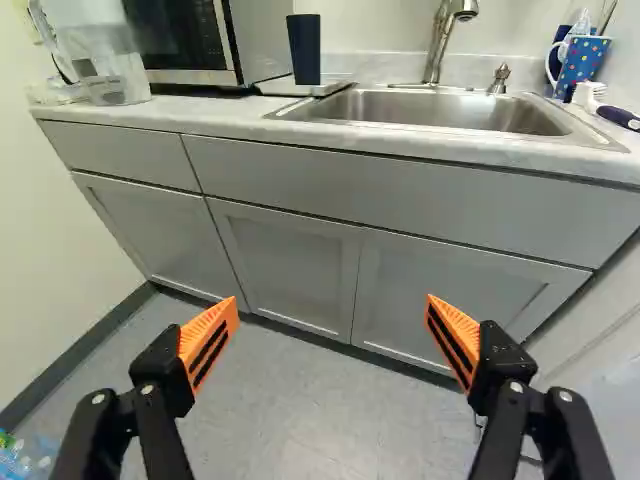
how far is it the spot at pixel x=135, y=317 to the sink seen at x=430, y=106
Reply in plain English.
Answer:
Looks like 56.6 inches.
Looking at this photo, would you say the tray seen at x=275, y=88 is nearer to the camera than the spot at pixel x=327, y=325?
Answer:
yes
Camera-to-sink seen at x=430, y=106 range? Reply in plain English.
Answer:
Estimated at 28.8 inches.
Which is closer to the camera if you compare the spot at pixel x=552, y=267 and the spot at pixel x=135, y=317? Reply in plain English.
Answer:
It looks like the spot at pixel x=552, y=267 is nearer.
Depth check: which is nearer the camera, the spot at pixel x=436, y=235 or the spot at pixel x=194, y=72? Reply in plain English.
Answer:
The spot at pixel x=436, y=235 is the nearer one.
